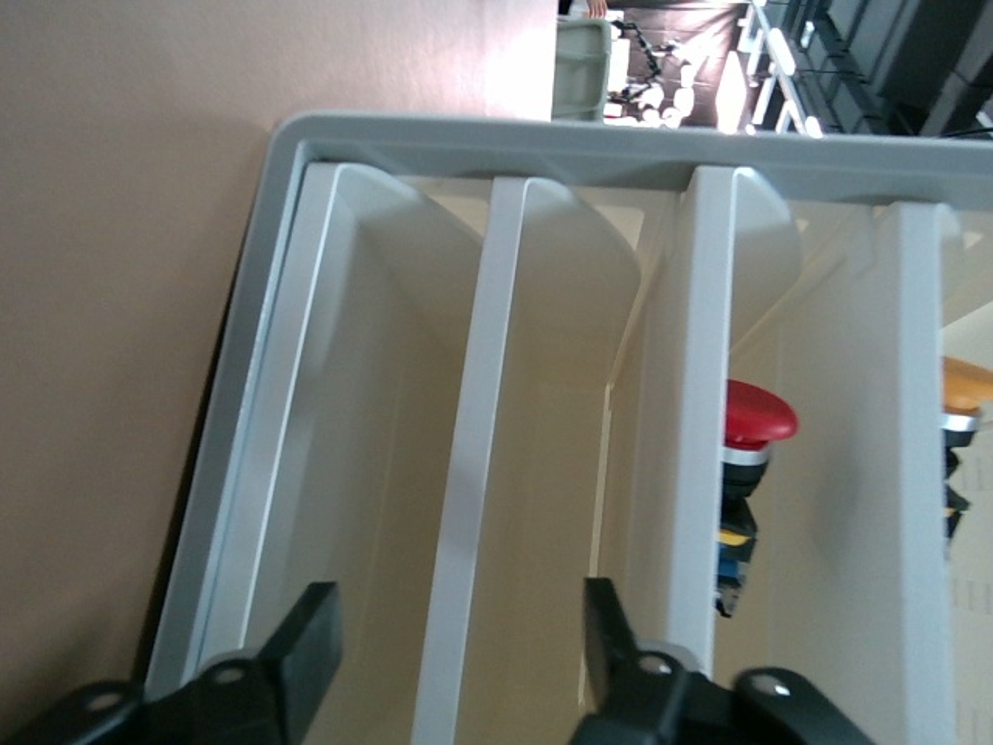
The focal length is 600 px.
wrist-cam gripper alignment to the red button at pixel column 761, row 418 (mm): right by 94 and up by 47
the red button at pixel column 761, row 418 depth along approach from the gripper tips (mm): 33
